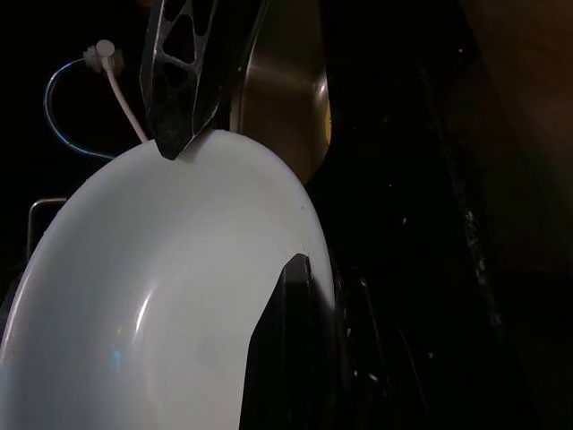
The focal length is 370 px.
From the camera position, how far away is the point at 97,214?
0.488 ft

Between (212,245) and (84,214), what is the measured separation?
0.055m

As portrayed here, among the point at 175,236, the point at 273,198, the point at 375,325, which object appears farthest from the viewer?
the point at 175,236

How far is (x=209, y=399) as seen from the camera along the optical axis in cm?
13.2

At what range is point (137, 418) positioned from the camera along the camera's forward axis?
5.55 inches

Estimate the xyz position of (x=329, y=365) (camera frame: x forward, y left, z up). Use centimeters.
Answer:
(7.2, -0.8, -3.1)

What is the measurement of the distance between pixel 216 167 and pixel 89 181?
0.185 ft

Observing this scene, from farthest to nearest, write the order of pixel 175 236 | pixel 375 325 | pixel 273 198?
pixel 175 236, pixel 273 198, pixel 375 325

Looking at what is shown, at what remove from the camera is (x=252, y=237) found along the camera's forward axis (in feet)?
0.432

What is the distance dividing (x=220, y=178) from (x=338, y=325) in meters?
0.074

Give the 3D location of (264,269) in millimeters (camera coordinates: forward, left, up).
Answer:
(129, 9, -21)

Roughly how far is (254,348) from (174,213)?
0.291 ft

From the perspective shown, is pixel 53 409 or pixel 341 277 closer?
pixel 341 277

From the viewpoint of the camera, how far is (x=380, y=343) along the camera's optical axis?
72 mm

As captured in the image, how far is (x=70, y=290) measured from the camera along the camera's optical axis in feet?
0.501

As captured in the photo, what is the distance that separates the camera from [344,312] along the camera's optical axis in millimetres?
77

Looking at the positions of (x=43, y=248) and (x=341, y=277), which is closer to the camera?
(x=341, y=277)

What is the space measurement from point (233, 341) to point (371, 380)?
3.07 inches

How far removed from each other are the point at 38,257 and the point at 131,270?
36mm

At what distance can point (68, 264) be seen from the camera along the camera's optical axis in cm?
15.1

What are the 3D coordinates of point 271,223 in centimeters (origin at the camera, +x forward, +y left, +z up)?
(12.1, 0.6, -0.4)

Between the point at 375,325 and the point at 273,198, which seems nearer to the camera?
the point at 375,325

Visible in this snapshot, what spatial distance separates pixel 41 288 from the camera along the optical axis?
148 millimetres
